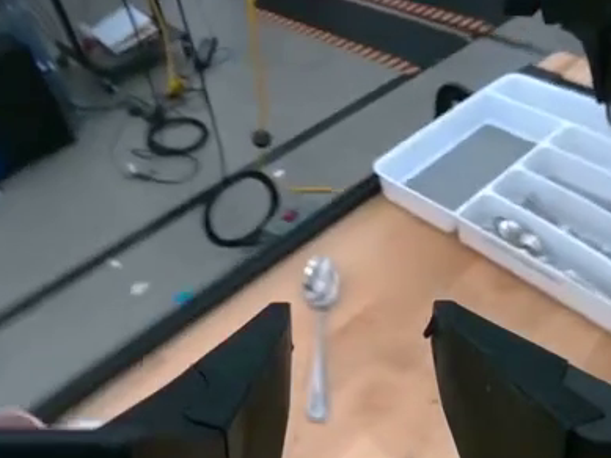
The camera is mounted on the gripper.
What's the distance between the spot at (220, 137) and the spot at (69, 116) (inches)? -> 30.7
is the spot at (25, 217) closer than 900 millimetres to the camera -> No
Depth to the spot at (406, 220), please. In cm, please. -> 61.3
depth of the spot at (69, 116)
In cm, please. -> 247.3
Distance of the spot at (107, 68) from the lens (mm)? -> 2737
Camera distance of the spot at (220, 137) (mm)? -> 2324
